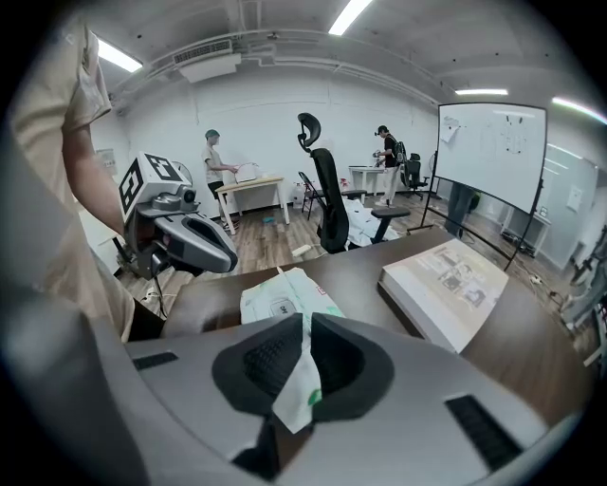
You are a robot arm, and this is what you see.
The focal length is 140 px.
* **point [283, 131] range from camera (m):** 2.33
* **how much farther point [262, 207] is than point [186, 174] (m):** 0.98
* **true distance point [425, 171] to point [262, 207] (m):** 4.81
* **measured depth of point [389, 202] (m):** 2.82
